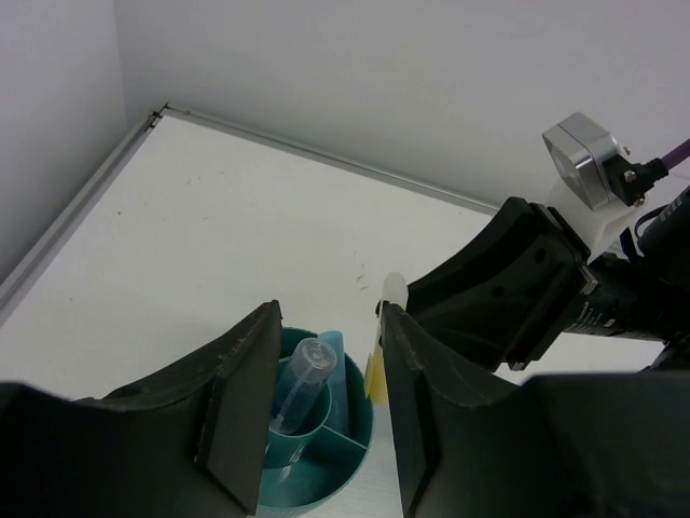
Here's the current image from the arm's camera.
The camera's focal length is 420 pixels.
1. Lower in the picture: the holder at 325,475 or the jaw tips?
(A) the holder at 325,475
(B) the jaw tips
(A) the holder at 325,475
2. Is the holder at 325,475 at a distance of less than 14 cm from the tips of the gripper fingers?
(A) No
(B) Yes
(A) No
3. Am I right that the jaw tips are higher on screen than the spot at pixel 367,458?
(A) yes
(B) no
(A) yes
